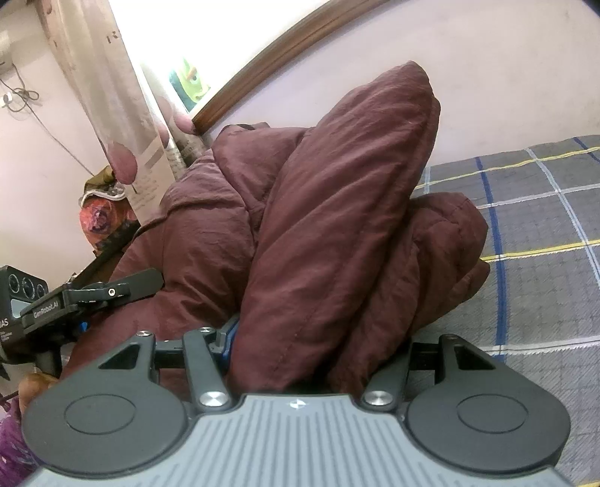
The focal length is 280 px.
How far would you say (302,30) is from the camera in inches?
17.96

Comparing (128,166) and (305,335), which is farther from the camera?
(128,166)

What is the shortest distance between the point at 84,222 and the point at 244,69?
0.948 m

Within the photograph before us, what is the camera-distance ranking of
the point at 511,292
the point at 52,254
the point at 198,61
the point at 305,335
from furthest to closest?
the point at 52,254
the point at 198,61
the point at 511,292
the point at 305,335

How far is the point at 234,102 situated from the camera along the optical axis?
0.678m

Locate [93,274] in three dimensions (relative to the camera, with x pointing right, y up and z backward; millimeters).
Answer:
(-784, -40, -902)

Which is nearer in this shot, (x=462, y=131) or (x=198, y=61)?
(x=462, y=131)

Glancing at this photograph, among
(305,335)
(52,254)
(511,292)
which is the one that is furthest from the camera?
(52,254)

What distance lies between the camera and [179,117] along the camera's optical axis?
73.3cm

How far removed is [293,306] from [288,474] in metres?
0.053

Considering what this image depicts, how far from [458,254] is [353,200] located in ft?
0.133

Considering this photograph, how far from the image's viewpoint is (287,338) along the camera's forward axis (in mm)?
85

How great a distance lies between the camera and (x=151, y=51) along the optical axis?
2.088ft

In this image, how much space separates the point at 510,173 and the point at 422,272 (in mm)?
367

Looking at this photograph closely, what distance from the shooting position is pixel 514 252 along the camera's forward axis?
0.696ft

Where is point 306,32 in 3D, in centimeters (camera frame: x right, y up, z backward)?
(2.6, 50.3, -45.6)

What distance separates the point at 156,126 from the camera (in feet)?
2.093

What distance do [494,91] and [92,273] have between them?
52.48 inches

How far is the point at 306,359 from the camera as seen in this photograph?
83 mm

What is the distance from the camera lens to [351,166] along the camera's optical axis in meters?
0.091

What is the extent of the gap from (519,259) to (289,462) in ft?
0.879

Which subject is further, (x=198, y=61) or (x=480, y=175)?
(x=198, y=61)

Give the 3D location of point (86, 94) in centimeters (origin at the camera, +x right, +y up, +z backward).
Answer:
(-66.0, 54.0, -58.9)
